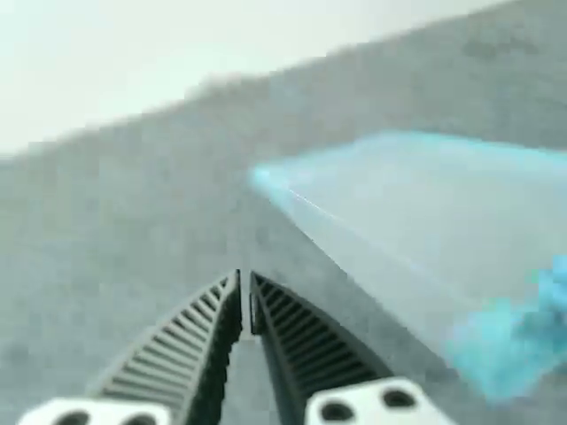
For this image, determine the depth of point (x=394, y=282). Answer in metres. Estimated at 0.234 metres.
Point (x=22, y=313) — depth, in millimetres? Maybe 255 millimetres.
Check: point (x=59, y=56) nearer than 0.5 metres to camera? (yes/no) yes
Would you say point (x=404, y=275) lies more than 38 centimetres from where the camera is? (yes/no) no
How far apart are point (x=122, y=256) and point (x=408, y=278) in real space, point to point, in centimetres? Approximately 19.0 centimetres.
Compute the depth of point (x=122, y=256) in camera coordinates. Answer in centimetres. Roughly 27.8 centimetres.
